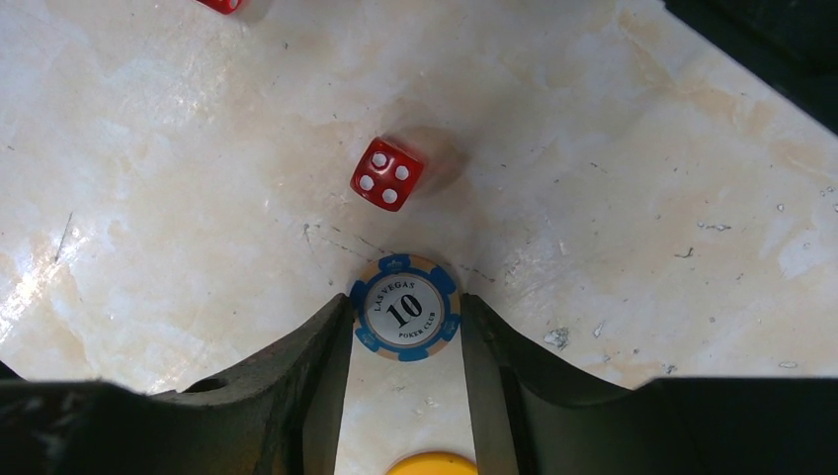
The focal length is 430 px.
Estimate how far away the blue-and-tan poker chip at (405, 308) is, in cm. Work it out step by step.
True span ≈ 3.9 cm
Endpoints: (405, 254), (405, 360)
Apparent span = 360 − 254 = 106 px
Distance from the camera = focal length × true span ÷ apparent span = 430 × 3.9 ÷ 106 = 15.8 cm
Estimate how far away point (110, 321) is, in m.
0.158
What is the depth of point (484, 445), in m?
0.099
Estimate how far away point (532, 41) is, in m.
0.130
